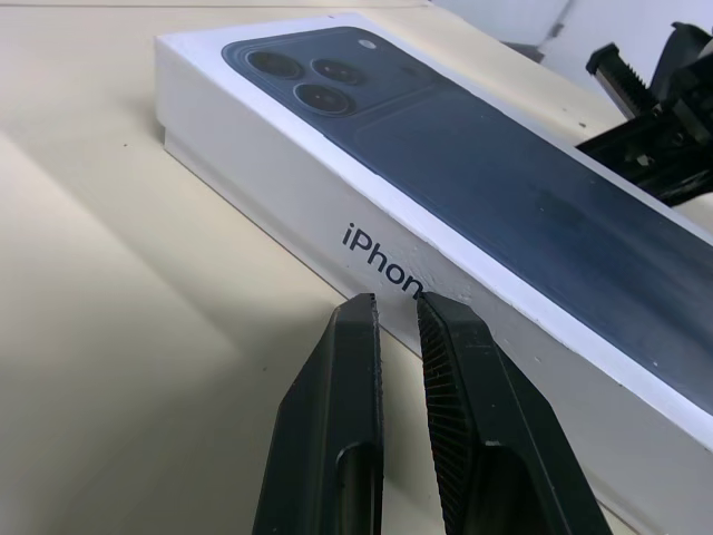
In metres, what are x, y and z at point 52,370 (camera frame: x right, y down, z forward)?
(-0.063, 0.021, 0.090)

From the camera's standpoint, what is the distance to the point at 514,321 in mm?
93

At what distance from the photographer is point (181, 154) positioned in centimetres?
13.9

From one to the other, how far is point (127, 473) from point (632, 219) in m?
0.156

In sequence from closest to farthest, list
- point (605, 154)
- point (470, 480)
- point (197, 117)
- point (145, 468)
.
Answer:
point (470, 480)
point (145, 468)
point (197, 117)
point (605, 154)

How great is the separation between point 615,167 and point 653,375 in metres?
0.120

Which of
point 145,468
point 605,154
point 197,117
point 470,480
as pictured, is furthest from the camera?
point 605,154

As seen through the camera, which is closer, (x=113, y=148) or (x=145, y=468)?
(x=145, y=468)

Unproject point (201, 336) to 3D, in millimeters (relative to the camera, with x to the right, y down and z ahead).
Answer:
(-38, 16, 106)

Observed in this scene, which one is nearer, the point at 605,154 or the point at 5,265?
the point at 5,265

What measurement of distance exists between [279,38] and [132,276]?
89mm

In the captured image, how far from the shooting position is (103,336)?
0.321 ft

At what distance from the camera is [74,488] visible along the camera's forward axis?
7.7 cm

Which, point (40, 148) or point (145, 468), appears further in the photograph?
point (40, 148)

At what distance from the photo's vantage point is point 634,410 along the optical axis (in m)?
0.088

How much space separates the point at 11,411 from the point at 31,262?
0.038m

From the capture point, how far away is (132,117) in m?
0.157

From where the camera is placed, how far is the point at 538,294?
95 mm

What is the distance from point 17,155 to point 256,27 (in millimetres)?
82

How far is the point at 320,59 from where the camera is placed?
0.141 meters

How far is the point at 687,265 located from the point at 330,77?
12.4cm

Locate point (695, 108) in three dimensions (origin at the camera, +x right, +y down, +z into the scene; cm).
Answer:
(12.1, -5.8, 15.5)

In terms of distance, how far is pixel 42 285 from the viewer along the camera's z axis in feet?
0.332
